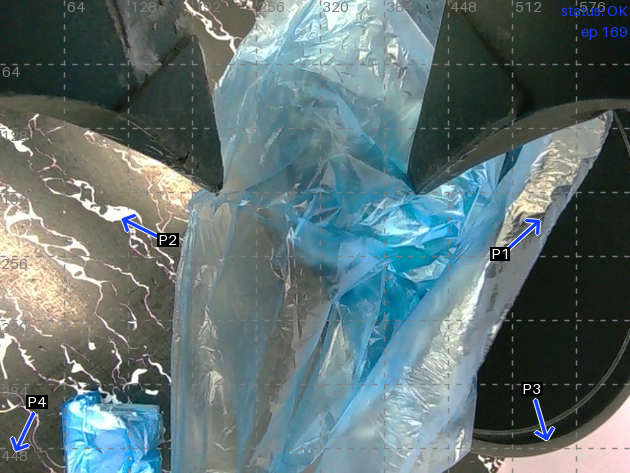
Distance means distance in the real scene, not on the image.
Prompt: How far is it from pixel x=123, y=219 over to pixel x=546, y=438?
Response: 362 mm

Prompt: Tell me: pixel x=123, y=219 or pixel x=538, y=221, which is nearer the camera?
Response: Pixel x=538, y=221

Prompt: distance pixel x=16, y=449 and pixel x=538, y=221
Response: 413 mm

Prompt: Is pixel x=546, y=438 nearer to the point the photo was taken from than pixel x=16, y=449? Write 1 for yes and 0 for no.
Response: 1

